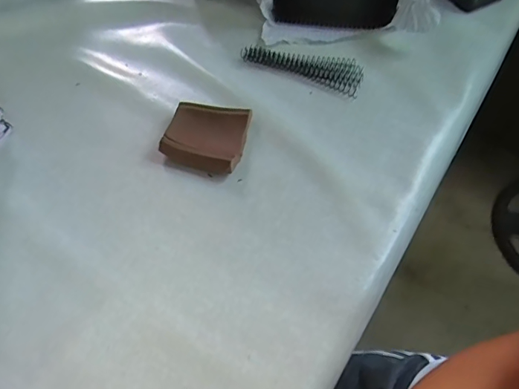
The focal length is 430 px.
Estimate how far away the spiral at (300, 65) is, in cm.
55.4
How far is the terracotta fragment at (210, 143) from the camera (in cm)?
49.5
